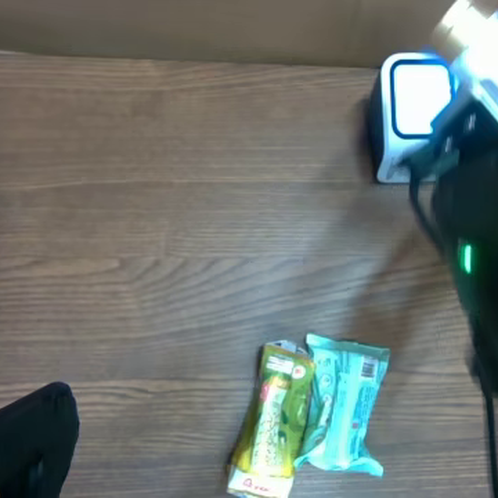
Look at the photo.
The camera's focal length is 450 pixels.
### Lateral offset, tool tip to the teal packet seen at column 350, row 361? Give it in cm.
right: 4.4cm

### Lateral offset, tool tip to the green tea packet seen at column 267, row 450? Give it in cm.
left: 3.3cm

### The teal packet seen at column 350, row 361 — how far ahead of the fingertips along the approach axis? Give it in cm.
28.2cm

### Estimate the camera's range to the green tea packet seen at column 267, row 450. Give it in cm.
38.8cm

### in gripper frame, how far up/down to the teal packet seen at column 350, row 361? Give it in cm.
down: 22.4cm

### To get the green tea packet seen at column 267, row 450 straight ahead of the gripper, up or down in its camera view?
down

